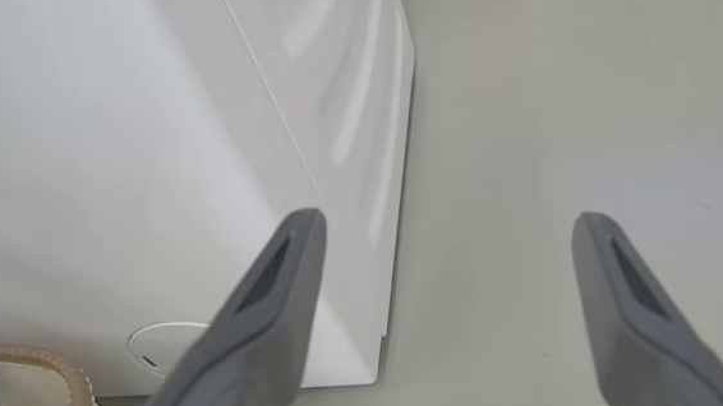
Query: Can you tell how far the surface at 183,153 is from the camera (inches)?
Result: 11.6 inches.
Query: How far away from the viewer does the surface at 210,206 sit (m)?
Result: 0.324 metres.
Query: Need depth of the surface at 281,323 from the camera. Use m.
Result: 0.084 metres.
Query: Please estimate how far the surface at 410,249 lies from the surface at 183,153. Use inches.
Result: 11.8 inches.
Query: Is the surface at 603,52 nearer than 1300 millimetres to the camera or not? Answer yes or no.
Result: Yes.
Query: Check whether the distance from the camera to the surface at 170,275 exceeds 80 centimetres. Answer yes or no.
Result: No.
